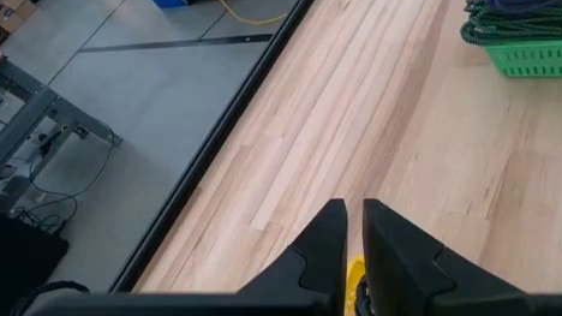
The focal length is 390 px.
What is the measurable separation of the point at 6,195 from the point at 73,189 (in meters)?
0.397

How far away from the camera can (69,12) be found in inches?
206.98

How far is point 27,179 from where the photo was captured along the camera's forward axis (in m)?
2.849

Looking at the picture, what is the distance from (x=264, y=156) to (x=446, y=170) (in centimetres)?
24.0

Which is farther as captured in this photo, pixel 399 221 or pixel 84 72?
pixel 84 72

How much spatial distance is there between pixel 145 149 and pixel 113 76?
1366mm

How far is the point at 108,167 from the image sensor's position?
2662 millimetres

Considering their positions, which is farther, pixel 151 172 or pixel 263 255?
pixel 151 172

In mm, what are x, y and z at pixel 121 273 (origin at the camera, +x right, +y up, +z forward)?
(-203, -149, 525)

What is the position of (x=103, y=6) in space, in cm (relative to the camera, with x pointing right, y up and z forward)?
(-205.9, 177.5, 472.6)

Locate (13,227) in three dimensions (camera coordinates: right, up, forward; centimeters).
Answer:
(-142.1, -37.2, 222.5)

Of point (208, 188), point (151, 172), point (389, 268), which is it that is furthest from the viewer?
point (151, 172)

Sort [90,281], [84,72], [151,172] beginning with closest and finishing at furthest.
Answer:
1. [90,281]
2. [151,172]
3. [84,72]

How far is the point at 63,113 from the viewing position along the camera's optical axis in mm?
2580

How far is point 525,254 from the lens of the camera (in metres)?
0.285

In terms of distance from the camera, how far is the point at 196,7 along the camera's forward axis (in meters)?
3.468

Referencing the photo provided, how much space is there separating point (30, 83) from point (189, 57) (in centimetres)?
101.2

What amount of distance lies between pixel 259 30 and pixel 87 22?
3.046m

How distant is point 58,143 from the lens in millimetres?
2948

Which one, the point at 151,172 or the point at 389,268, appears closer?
the point at 389,268

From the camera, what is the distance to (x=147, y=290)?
0.502 meters

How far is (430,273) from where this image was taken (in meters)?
0.062

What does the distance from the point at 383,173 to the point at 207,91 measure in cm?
225.3
